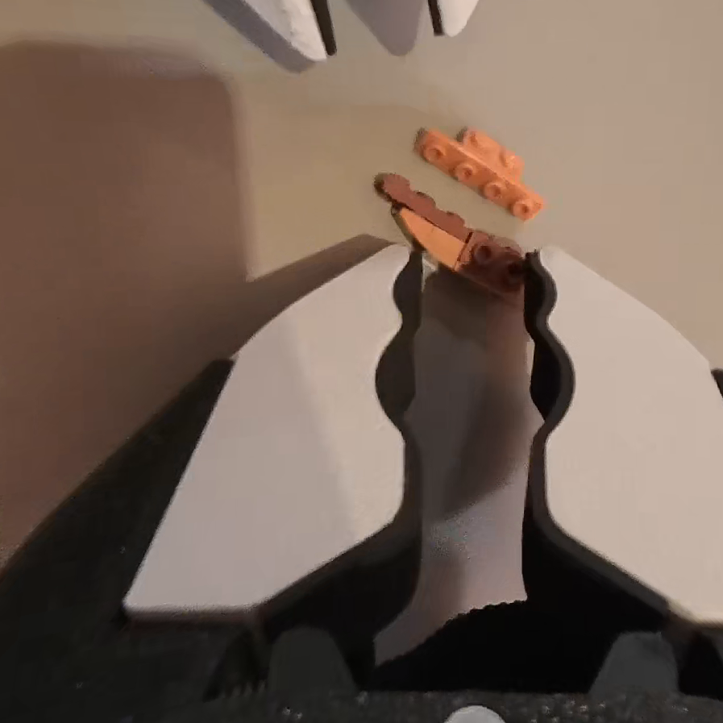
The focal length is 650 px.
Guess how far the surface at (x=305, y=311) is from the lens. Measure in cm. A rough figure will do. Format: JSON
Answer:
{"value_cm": 11}
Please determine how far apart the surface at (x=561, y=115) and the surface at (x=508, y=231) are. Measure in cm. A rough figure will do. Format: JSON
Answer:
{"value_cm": 3}
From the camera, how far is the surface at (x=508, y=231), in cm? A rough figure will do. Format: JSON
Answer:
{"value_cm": 15}
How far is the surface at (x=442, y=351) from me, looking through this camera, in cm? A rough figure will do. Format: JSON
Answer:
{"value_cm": 15}
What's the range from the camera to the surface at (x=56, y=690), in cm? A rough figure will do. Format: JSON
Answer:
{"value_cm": 7}
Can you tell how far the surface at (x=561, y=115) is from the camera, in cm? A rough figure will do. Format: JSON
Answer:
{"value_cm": 15}
